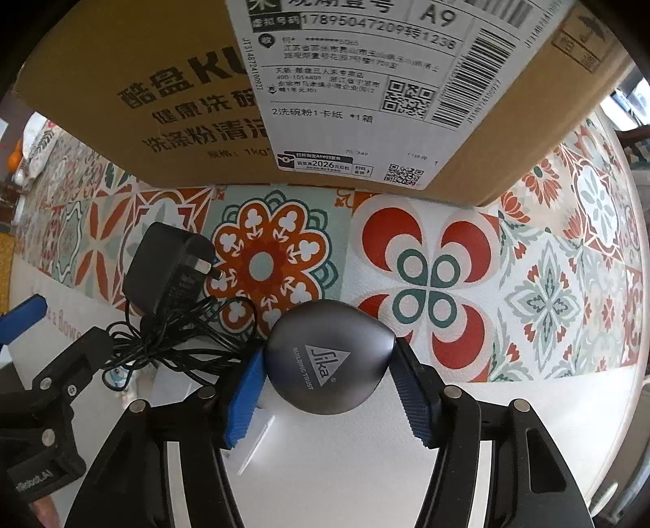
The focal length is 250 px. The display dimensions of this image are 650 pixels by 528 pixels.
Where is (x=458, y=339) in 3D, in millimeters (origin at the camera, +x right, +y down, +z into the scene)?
(70, 33, 121)

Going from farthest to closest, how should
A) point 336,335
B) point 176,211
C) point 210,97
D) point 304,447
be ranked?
1. point 176,211
2. point 304,447
3. point 336,335
4. point 210,97

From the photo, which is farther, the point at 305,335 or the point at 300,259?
the point at 300,259

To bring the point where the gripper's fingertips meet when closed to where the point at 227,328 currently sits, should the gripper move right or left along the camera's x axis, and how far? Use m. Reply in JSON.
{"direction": "left", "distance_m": 0.059}

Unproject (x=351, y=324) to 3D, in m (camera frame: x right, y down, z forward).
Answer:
(0.009, 0.018, 0.102)

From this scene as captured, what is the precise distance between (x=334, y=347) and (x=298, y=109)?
0.301 feet

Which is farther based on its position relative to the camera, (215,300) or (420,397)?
(215,300)

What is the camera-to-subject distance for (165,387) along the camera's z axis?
117 mm

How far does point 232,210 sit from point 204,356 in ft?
0.291

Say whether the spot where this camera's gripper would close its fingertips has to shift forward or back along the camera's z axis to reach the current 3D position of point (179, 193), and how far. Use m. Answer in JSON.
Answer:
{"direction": "forward", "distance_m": 0.020}

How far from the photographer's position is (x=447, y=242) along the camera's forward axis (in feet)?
0.417

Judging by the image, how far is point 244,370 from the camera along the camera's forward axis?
0.292 feet

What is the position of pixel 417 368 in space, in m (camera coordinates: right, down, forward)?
(0.034, 0.034, 0.088)

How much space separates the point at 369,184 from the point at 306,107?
0.060 metres

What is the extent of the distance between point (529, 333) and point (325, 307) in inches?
5.02

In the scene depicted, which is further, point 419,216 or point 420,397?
point 419,216

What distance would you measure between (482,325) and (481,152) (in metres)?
0.091

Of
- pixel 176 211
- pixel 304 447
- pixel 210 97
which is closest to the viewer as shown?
pixel 210 97

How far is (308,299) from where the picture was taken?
13.1cm

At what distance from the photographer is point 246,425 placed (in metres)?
0.079

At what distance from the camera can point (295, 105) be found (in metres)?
0.068

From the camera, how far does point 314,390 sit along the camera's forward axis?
0.100m

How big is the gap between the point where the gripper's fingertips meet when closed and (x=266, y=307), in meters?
0.041

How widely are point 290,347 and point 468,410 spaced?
0.241 feet

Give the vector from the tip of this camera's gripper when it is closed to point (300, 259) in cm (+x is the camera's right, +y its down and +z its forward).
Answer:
(-1.7, -4.7, 0.5)

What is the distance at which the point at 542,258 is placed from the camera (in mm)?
119

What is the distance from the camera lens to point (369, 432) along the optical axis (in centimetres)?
11.9
